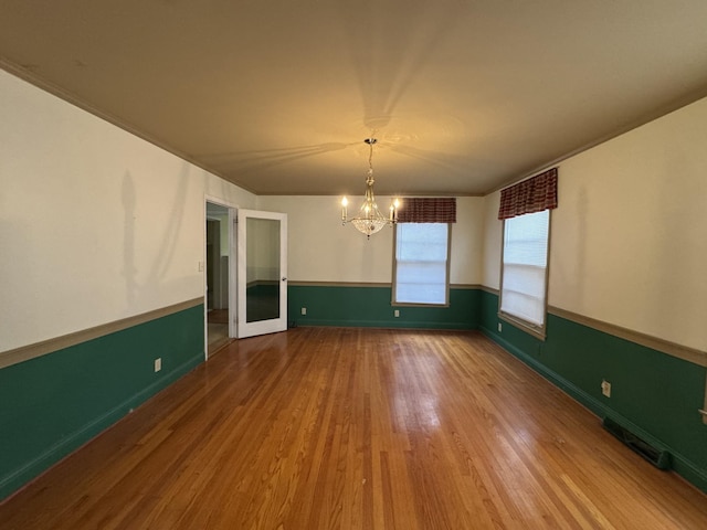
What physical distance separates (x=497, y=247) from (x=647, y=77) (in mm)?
3182

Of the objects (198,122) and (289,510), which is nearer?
(289,510)

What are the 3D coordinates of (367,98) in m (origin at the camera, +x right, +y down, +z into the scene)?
(0.09, -1.08, 2.03)

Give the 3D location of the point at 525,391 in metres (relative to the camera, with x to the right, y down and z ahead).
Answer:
(1.72, 1.26, 3.10)

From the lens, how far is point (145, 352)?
2807 mm

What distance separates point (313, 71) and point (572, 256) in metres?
2.88

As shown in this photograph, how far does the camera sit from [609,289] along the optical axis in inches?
102

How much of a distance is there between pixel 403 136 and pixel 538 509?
2700mm

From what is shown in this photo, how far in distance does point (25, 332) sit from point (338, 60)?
2.34 meters

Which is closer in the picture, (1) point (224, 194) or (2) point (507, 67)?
(2) point (507, 67)

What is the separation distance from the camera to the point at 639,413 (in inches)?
90.0

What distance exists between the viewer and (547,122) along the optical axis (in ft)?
7.78

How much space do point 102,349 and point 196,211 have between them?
176 centimetres

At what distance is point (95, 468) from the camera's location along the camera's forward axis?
194cm

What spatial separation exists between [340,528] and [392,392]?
61.5 inches

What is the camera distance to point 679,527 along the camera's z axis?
5.19ft

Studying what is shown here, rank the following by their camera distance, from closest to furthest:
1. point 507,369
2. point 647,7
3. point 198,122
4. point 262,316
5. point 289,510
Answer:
point 647,7
point 289,510
point 198,122
point 507,369
point 262,316

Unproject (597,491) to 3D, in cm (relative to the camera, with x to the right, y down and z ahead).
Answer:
(142, 132, 181)

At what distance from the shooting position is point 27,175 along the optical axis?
5.86ft

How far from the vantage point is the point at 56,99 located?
1947mm

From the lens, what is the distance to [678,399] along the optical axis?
2.01 meters

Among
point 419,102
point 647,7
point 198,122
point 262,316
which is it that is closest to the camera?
point 647,7

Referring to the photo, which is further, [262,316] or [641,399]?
[262,316]
